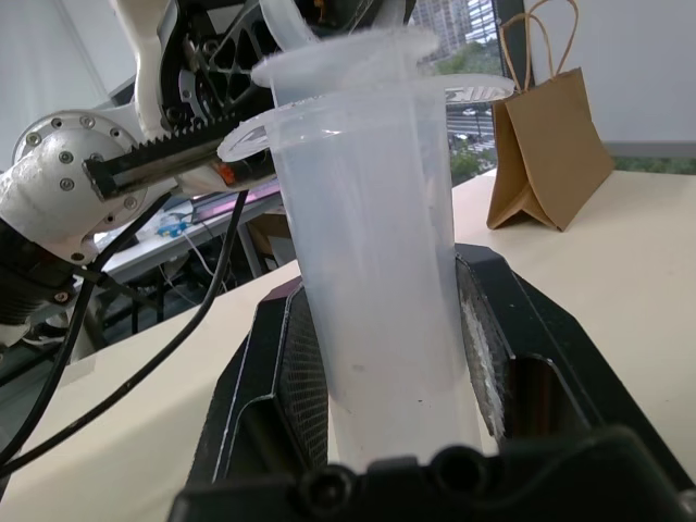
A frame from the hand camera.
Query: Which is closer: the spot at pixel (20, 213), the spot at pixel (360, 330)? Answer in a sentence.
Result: Of the spot at pixel (20, 213) and the spot at pixel (360, 330), nearest the camera position is the spot at pixel (360, 330).
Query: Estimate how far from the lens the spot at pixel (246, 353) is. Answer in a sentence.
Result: The camera is separated from the spot at pixel (246, 353) by 7.2 centimetres.
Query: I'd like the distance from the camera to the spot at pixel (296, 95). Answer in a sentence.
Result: The distance from the camera to the spot at pixel (296, 95) comes out to 8.2 centimetres.
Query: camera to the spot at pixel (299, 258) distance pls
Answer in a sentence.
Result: The picture puts the spot at pixel (299, 258) at a depth of 8.8 centimetres.
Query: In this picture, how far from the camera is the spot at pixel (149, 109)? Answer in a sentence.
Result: In camera coordinates, the spot at pixel (149, 109) has a depth of 14.2 centimetres.
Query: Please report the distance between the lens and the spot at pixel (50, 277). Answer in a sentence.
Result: The camera sees the spot at pixel (50, 277) at a depth of 21.7 centimetres.
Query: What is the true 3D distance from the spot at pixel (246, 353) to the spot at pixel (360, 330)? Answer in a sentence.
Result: A straight line from the spot at pixel (246, 353) to the spot at pixel (360, 330) would be 2.4 centimetres long.
